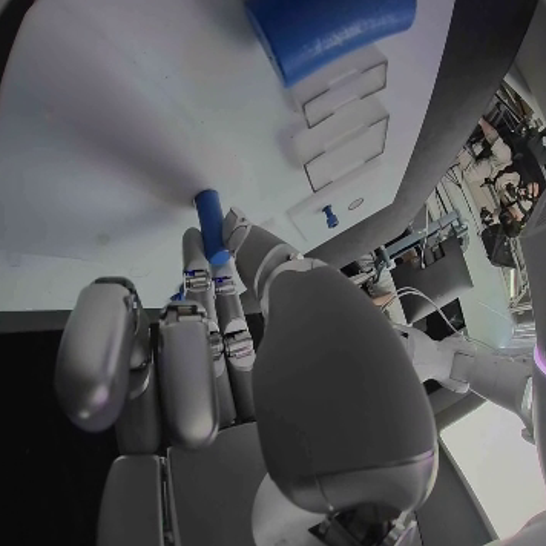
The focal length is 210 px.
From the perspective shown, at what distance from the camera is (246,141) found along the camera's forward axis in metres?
0.124

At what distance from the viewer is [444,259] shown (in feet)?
3.828

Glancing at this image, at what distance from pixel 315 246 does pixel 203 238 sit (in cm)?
26.3

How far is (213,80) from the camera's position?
0.084 meters

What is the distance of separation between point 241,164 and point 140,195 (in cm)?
7.0

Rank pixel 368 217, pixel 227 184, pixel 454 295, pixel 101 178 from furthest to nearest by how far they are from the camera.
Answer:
pixel 454 295, pixel 368 217, pixel 227 184, pixel 101 178

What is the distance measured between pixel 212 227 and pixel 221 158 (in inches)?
1.51

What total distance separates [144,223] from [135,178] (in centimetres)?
3.8

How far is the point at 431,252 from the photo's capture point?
4.017 ft

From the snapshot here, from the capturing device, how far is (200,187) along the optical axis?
0.444 feet

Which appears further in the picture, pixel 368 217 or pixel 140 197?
pixel 368 217

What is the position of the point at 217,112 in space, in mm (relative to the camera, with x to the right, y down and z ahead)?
(-30, -70, 99)

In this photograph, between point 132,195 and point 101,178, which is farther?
point 132,195

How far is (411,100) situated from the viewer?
0.430 ft

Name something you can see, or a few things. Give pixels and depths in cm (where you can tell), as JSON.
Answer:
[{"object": "small blue peg", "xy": [209, 223], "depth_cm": 12.1}, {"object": "large cylinder", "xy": [332, 11]}]

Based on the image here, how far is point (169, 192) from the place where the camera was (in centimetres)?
12.4

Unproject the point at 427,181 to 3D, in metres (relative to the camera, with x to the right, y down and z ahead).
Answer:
(0.277, -0.139, 0.303)

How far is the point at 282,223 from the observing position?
233mm
